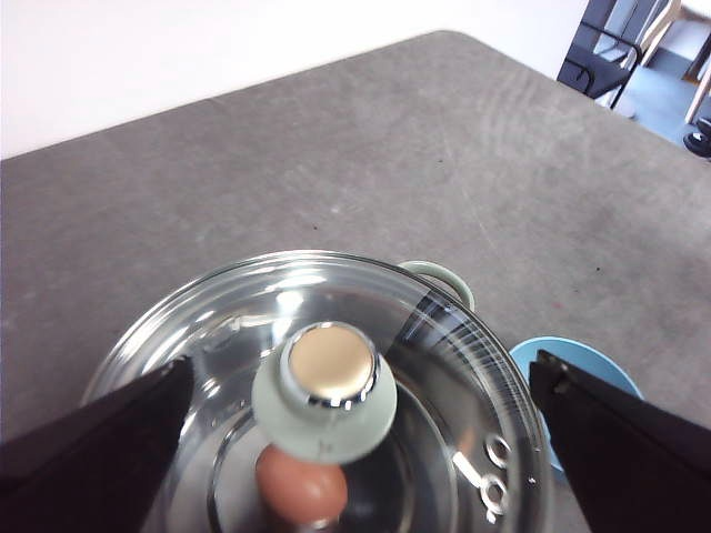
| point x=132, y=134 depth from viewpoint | 25.5 inches |
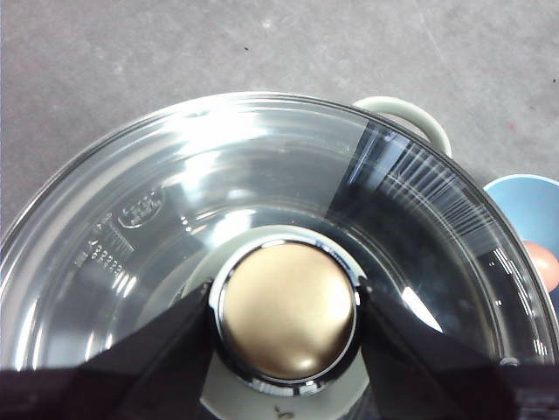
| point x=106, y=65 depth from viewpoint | 15.0 inches |
